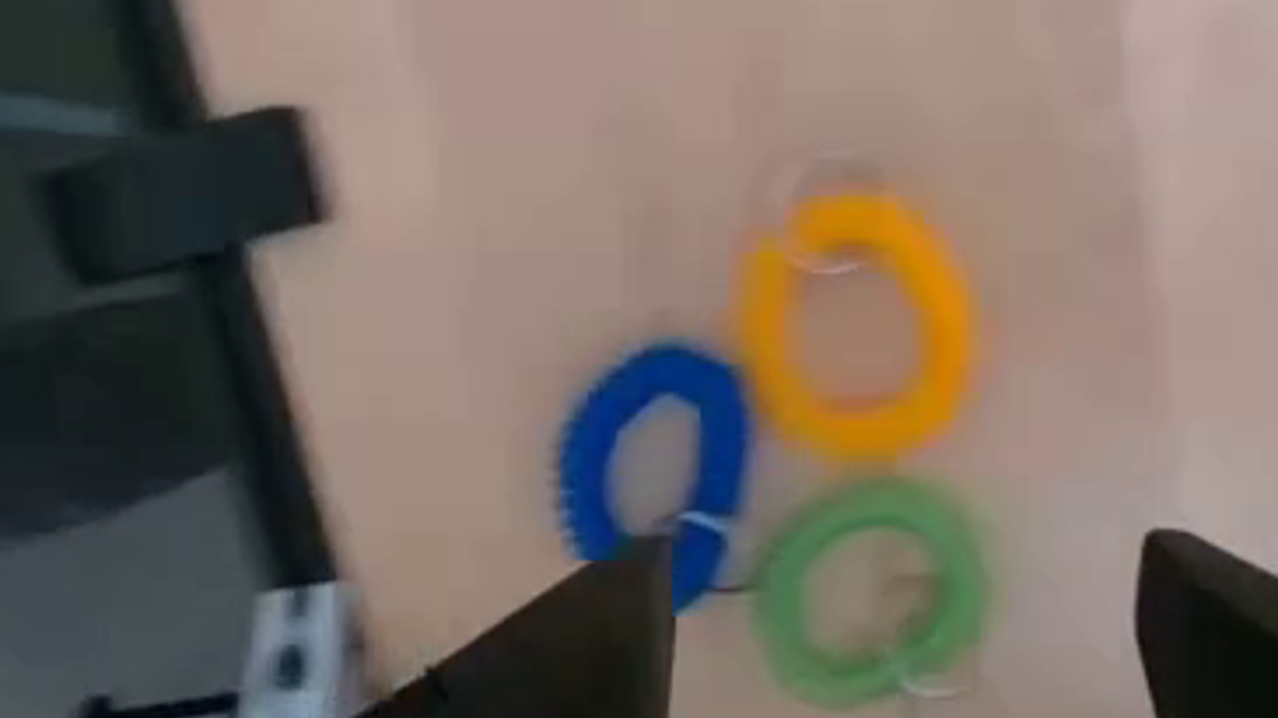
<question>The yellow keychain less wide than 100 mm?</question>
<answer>yes</answer>
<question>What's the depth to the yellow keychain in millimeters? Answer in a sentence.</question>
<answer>I'd estimate 237 mm.</answer>
